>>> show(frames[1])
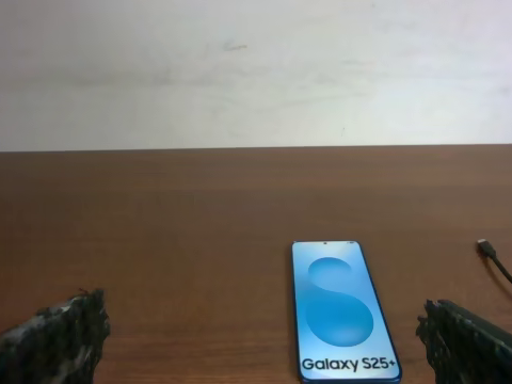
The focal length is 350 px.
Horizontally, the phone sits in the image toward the right.
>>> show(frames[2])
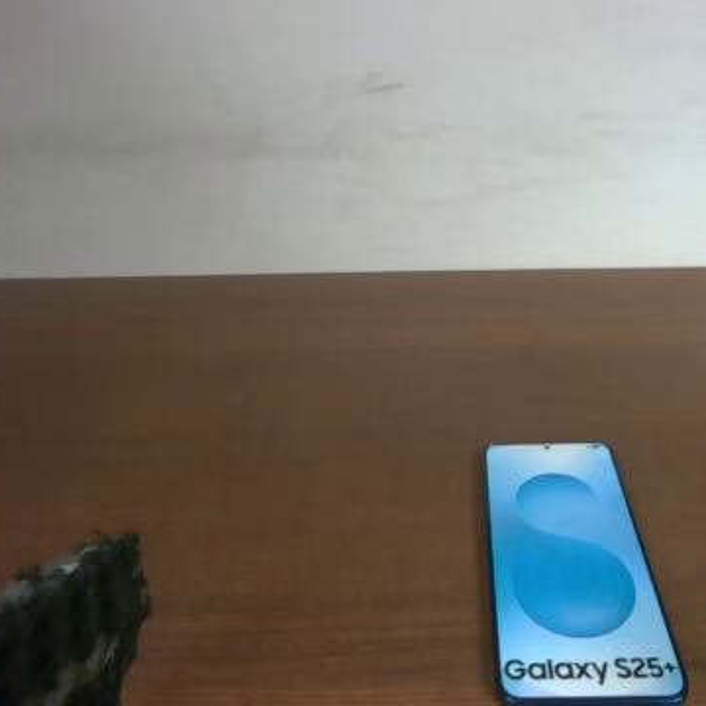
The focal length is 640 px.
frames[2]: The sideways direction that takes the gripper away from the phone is left.
